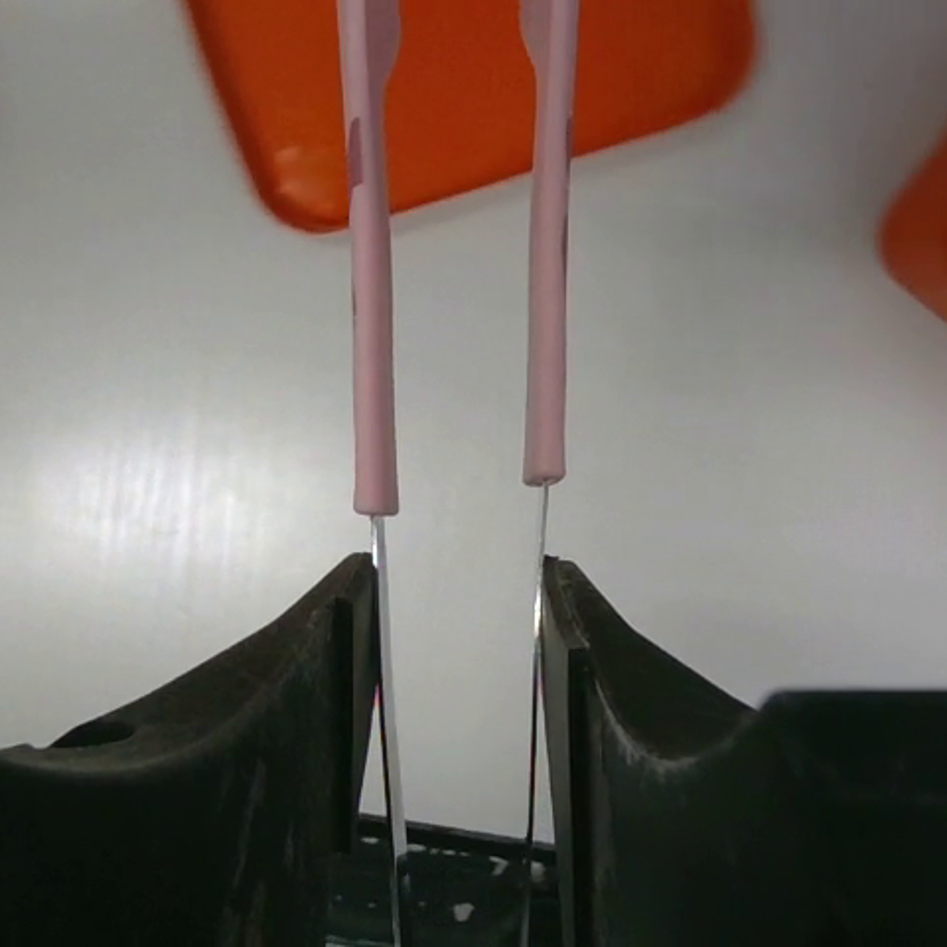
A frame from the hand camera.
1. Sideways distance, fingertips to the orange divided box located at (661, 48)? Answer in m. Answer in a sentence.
Taken left-right from the claw, the orange divided box located at (661, 48) is located 0.064 metres to the right.
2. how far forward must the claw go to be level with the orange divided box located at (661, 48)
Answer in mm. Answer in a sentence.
The forward distance from the fingertips along the approach axis to the orange divided box located at (661, 48) is 226 millimetres.
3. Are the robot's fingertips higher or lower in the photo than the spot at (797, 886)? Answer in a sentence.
The robot's fingertips are higher in the photo.
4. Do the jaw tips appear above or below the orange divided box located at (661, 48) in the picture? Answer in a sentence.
The jaw tips appear below the orange divided box located at (661, 48) in the picture.
